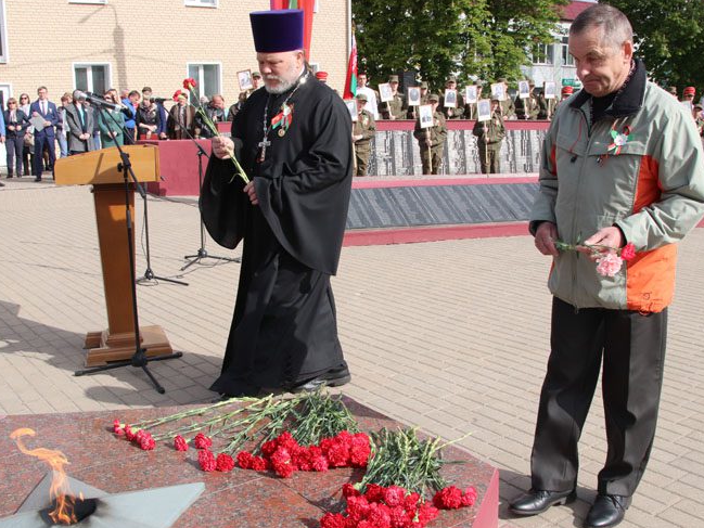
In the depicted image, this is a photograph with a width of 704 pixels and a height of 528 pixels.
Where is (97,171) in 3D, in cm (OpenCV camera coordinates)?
(-170, -61, 535)

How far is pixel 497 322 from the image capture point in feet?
22.7

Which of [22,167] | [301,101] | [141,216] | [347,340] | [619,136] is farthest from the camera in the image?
[22,167]

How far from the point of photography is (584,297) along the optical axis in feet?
11.0

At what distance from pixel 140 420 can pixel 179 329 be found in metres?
3.07

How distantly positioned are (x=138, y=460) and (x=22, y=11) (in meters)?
21.0

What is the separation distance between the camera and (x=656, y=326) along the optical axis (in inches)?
132

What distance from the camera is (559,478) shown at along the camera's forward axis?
3594mm

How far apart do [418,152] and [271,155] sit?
1246 centimetres

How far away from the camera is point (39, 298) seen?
24.8 ft

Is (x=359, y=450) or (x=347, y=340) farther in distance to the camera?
(x=347, y=340)

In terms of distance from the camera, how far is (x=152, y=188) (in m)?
15.6

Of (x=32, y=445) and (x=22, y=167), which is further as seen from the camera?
(x=22, y=167)

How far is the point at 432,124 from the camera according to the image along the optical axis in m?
16.0

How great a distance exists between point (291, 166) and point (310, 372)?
1.20 m

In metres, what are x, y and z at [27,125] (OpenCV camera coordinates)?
(-7.37, -3.16, 18.26)

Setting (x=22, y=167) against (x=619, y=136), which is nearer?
(x=619, y=136)

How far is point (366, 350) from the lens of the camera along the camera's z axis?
19.9 feet

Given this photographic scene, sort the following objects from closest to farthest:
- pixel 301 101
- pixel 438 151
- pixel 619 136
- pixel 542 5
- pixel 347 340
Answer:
pixel 619 136 < pixel 301 101 < pixel 347 340 < pixel 438 151 < pixel 542 5

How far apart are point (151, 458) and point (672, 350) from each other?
172 inches

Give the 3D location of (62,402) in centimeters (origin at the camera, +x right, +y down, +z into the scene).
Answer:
(-176, 85, 491)

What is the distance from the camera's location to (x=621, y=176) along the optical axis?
3.22 metres

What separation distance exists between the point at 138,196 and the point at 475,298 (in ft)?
30.5
